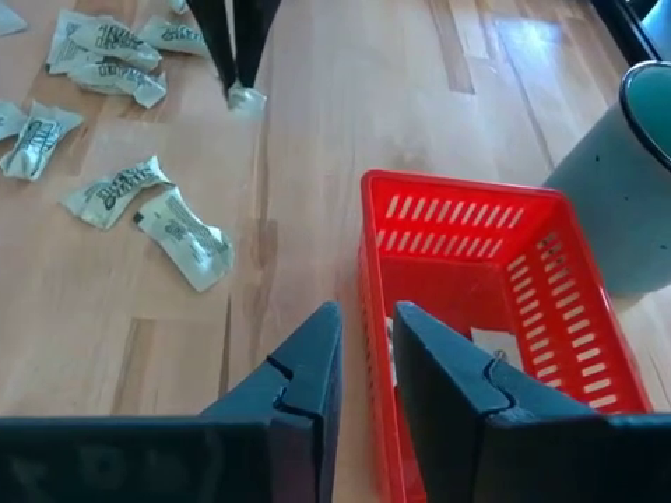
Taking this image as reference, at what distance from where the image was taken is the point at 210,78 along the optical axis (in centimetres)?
30.8

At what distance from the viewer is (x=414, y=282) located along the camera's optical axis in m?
0.255

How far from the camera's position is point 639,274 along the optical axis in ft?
0.847

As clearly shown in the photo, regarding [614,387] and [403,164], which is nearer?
[614,387]

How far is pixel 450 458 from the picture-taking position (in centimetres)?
7.4

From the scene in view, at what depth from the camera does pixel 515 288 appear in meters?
0.258

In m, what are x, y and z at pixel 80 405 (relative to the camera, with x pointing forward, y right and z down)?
(0.189, -0.107, 0.065)

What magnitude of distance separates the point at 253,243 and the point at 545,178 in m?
0.219

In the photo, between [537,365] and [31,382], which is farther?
[537,365]

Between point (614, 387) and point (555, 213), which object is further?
point (555, 213)

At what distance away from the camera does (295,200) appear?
10.63 inches

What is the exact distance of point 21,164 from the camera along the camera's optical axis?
0.230 metres

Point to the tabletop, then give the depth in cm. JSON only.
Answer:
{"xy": [295, 140], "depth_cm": 29.5}

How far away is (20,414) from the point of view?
0.183 metres

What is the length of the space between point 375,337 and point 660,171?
0.157 m

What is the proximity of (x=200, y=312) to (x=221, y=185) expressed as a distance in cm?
8.0

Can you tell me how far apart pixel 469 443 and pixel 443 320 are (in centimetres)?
18.3

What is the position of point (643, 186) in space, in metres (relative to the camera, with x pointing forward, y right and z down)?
(0.222, 0.152, -0.032)
